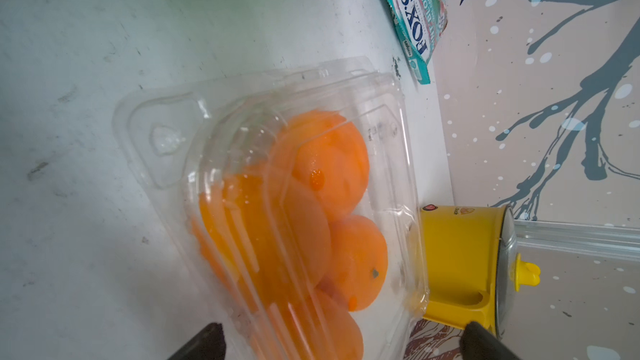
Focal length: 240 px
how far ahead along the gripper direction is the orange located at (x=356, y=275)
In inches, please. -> 2.8 in
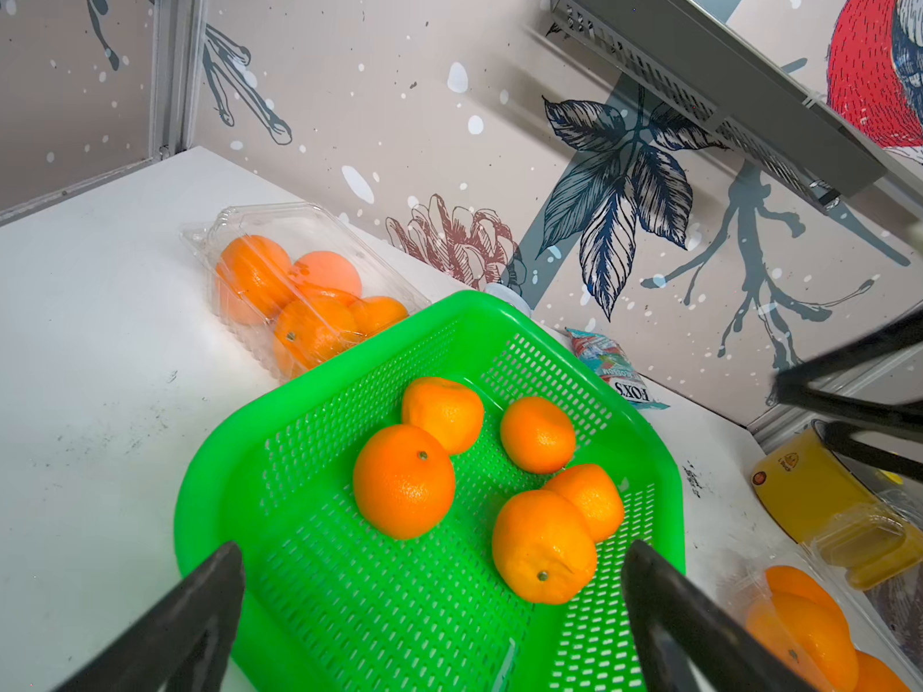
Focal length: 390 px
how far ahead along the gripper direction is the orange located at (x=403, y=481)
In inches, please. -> 5.2 in
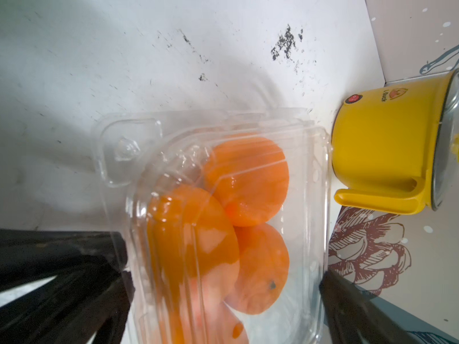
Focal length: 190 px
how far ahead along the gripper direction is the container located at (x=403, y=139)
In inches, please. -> 6.4 in
